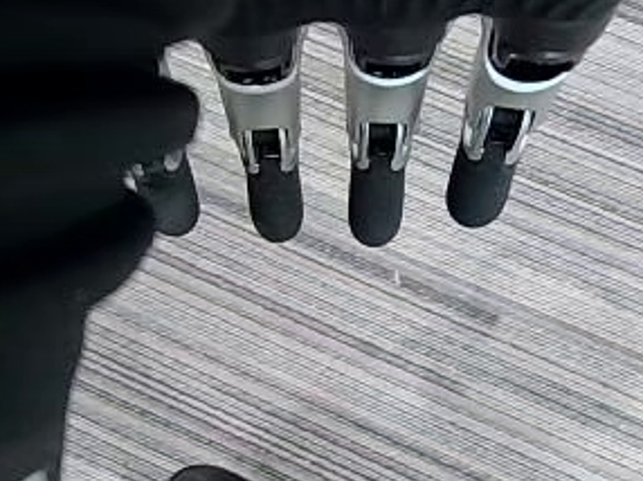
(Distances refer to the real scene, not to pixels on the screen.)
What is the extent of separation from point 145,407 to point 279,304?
0.148 metres

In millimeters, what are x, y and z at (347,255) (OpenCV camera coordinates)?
(21, 14, 630)

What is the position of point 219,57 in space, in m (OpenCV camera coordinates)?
(-0.020, -0.035, 0.148)

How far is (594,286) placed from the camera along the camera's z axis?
60.4 cm

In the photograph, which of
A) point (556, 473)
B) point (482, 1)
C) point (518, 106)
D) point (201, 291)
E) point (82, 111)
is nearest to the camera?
point (82, 111)

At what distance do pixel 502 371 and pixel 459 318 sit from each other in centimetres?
5.8

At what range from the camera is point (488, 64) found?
14.7 cm

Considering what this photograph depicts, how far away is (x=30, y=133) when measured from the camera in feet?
0.179

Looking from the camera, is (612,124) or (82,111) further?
(612,124)

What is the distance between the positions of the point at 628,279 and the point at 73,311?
0.611 metres

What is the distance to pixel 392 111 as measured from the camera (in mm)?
162

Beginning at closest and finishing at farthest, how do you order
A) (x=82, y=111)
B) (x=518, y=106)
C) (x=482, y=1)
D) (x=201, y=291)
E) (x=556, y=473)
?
(x=82, y=111), (x=482, y=1), (x=518, y=106), (x=556, y=473), (x=201, y=291)

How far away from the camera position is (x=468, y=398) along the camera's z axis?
0.571 metres

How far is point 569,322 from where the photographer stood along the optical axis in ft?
1.944

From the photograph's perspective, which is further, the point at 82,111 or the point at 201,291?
the point at 201,291

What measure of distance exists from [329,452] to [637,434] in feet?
0.827

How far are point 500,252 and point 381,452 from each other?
20.2 centimetres

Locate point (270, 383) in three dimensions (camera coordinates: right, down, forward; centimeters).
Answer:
(-4.5, 12.2, 59.1)

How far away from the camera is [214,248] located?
642 mm

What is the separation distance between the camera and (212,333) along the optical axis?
611 mm

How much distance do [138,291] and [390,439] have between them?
25.9 cm

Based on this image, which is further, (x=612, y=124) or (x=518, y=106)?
(x=612, y=124)

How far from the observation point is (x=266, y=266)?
63.2 cm
